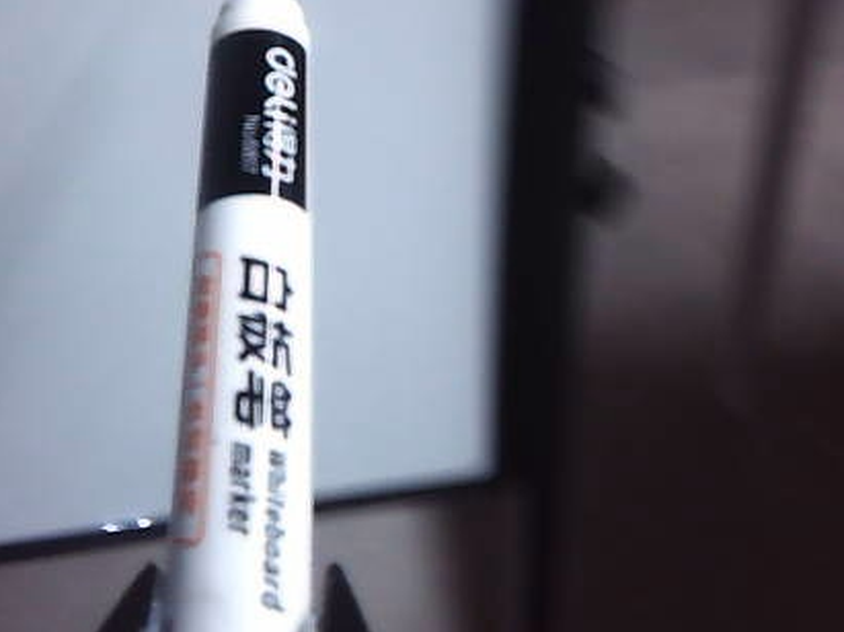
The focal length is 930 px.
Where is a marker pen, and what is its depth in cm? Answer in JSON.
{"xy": [235, 606], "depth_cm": 8.6}
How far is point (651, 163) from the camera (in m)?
2.110
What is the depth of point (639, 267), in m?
1.787
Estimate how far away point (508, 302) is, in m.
0.435
